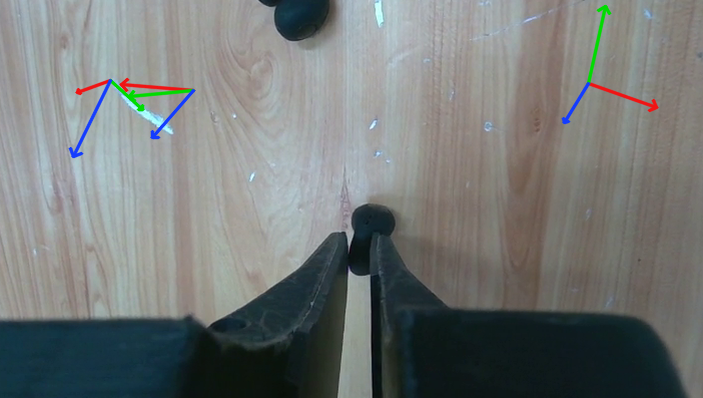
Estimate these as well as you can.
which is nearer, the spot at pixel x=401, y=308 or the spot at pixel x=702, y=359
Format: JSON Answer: {"result": "spot at pixel x=401, y=308"}
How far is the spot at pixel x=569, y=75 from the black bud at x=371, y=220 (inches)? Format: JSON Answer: {"result_in": 3.2}
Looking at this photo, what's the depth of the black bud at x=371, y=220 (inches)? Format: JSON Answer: {"result_in": 6.1}
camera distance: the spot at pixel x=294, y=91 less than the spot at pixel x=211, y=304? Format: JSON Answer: {"result": true}
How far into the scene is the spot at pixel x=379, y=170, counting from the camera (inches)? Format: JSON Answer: {"result_in": 6.3}
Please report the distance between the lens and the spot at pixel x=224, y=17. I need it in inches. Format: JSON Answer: {"result_in": 6.4}
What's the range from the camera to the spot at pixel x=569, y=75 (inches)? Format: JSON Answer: {"result_in": 5.3}
